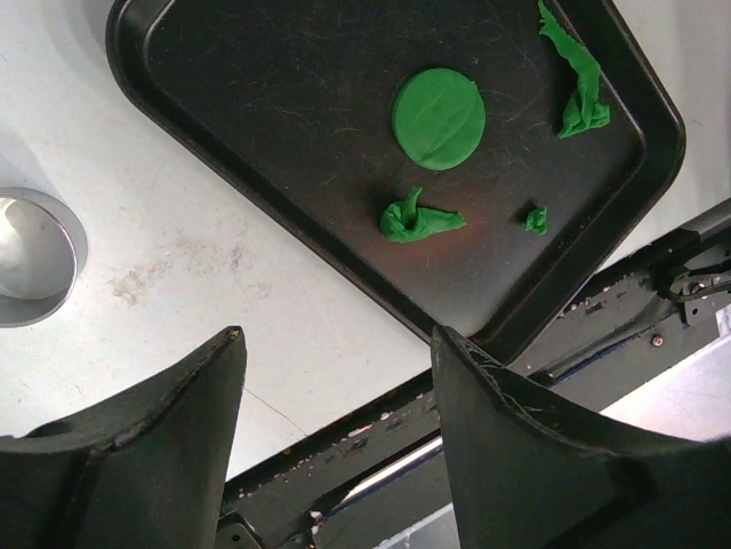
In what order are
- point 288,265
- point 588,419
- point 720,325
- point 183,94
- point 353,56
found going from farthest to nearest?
point 720,325 → point 288,265 → point 353,56 → point 183,94 → point 588,419

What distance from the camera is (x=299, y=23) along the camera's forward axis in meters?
0.280

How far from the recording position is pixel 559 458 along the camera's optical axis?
0.209 ft

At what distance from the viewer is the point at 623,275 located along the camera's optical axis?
1.378 feet

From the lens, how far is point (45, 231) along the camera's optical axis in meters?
0.269

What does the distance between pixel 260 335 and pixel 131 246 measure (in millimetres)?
101

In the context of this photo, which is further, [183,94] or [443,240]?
[443,240]

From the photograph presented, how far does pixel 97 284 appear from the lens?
11.36 inches

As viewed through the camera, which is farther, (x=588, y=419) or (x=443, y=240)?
(x=443, y=240)

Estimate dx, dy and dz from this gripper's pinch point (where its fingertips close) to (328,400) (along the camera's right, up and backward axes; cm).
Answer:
(-2.0, -7.7, -21.9)

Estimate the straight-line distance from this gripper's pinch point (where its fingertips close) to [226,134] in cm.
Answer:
18.4

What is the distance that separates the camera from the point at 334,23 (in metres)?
0.285

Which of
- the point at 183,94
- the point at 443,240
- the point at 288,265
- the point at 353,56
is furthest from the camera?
the point at 443,240

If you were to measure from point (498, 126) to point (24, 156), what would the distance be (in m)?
0.290

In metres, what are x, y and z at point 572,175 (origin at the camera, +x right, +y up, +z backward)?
(0.155, 0.074, -0.373)

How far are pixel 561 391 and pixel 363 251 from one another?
0.752 ft

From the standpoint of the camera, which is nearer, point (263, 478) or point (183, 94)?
point (183, 94)

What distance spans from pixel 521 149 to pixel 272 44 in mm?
184

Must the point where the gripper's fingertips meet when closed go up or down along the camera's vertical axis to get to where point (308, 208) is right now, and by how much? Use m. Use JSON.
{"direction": "up", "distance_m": 0.060}

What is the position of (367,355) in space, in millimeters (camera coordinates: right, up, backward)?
(1, -60, -366)

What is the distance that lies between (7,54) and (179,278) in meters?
0.146

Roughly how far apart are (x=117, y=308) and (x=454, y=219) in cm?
22.9

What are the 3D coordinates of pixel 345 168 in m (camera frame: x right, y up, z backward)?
(-0.013, 0.068, -0.315)

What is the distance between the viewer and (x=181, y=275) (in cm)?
30.3

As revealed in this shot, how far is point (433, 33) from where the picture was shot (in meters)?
0.306

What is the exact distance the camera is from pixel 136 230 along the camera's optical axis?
286 mm

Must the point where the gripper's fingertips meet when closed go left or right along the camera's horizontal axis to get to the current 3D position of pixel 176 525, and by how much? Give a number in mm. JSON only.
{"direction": "left", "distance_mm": 25}
